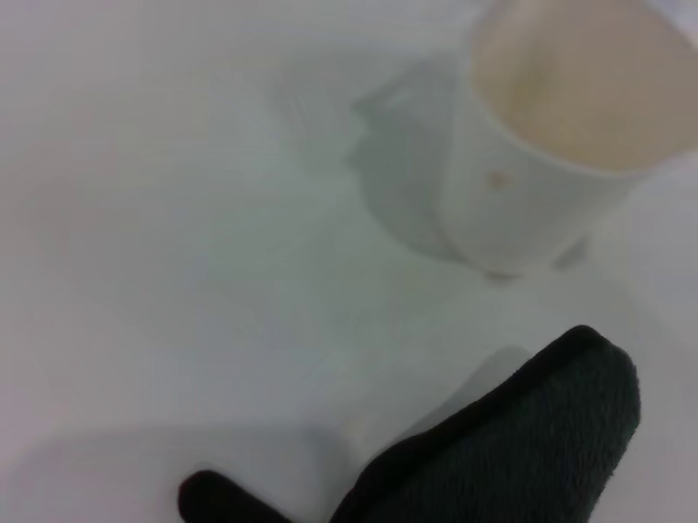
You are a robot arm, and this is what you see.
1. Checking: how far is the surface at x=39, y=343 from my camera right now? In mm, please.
227
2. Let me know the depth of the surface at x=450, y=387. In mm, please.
233
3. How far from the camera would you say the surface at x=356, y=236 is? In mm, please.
256
